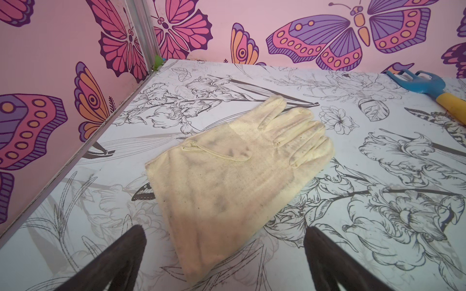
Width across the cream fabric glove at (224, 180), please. Just about 5.2 inches.
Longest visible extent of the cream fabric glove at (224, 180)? Estimated 8.6 inches.
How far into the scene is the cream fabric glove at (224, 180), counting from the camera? Maybe 7.4 inches.
